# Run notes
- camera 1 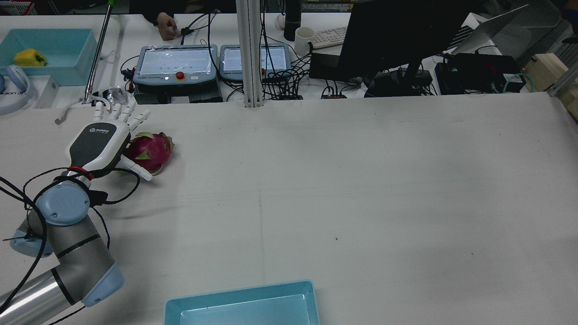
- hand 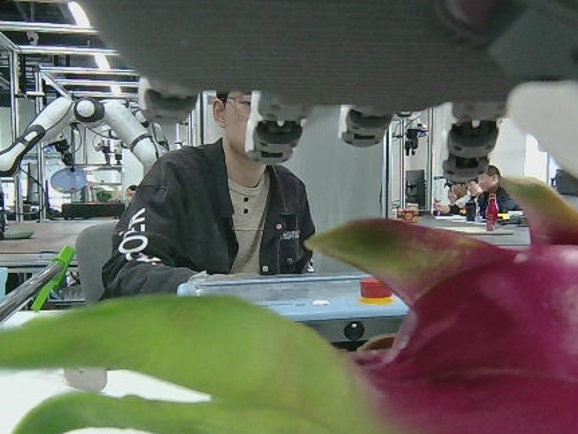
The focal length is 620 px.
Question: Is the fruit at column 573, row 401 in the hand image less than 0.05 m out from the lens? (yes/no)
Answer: No

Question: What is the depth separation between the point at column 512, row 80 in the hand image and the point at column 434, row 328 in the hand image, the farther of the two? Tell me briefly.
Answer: Approximately 0.050 m.

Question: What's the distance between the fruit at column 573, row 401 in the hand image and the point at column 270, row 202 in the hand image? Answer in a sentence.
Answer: It comes to 1.335 m.

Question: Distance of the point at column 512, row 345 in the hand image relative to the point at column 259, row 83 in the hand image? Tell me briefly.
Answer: Around 0.075 m.

